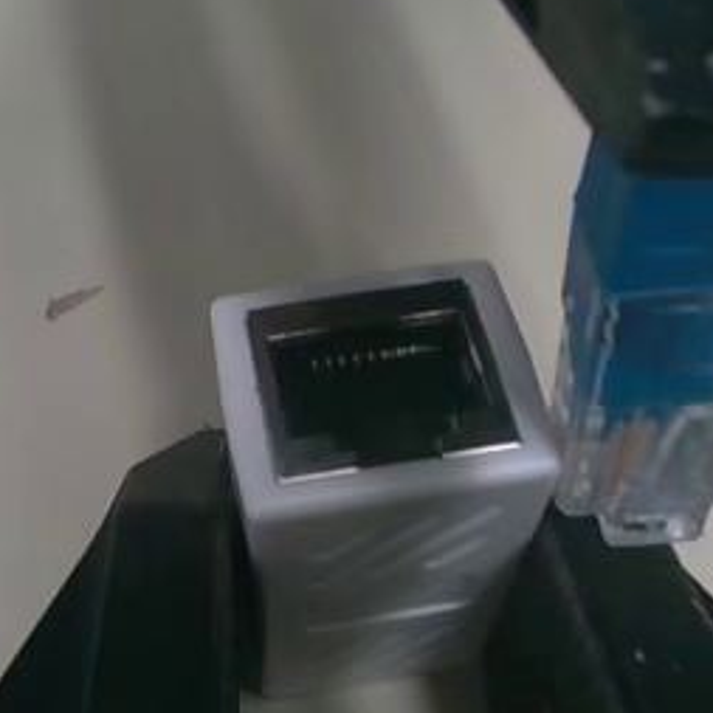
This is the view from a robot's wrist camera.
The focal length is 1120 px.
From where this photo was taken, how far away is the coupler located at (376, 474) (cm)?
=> Close to 7.3 centimeters.
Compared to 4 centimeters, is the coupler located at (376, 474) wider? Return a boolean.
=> false
